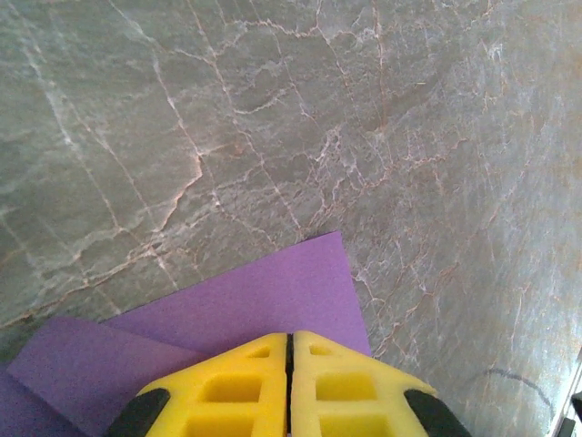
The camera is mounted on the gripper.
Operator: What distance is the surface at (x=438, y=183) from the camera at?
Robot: 16 centimetres
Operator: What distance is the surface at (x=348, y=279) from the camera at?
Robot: 12 centimetres
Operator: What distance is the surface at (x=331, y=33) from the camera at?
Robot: 11 centimetres
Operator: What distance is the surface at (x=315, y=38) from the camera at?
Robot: 10 centimetres
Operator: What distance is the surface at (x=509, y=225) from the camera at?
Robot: 24 centimetres
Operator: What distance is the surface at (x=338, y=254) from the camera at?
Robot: 11 centimetres
